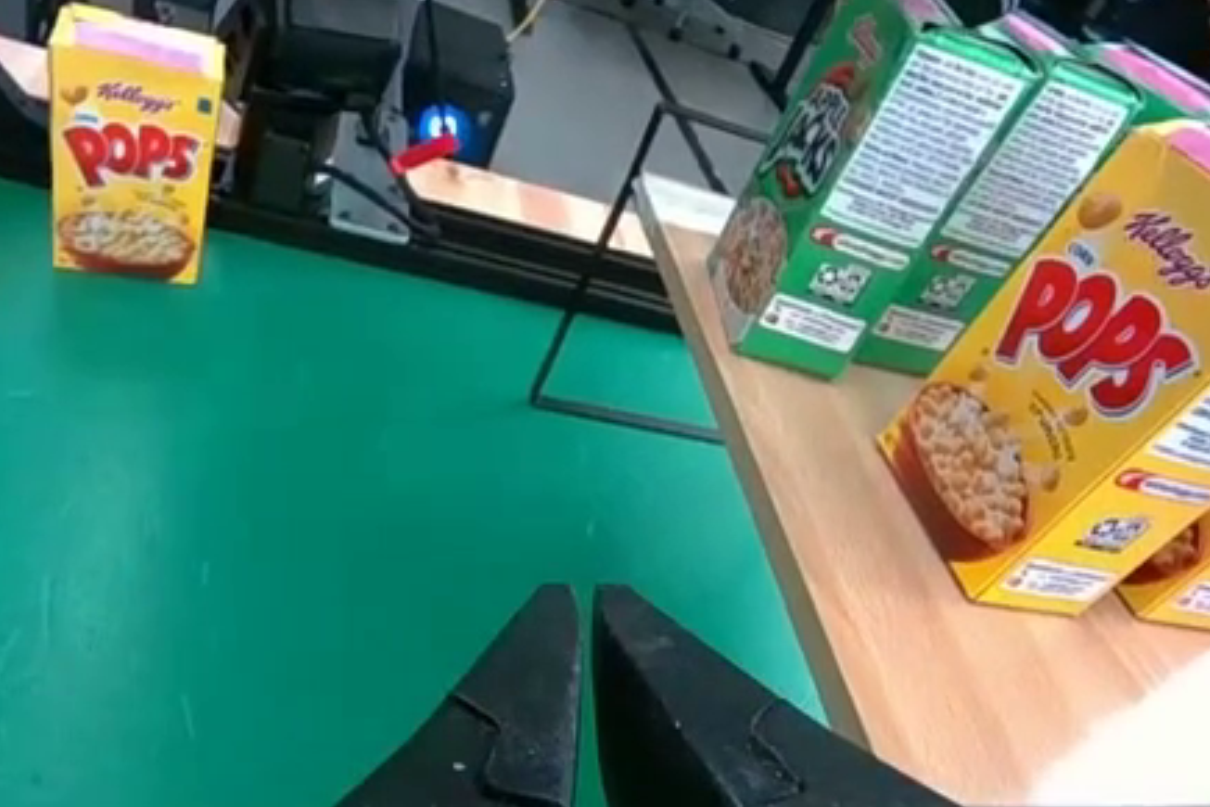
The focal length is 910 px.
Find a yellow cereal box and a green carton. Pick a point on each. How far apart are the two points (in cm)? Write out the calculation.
Yellow cereal box: pixel (134, 70), depth ≈ 41.0 cm
Green carton: pixel (905, 96), depth ≈ 28.0 cm
Difference in the image plane ≈ 30.2 cm
Depth difference = 41.0 - 28.0 = 13.0 cm
Straight-line distance = √(difference in the image plane² + depth difference²) = √(30.2² + 13.0²) = 32.9 cm
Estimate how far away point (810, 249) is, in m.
0.311
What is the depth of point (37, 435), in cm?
38.9
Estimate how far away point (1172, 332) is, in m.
0.225
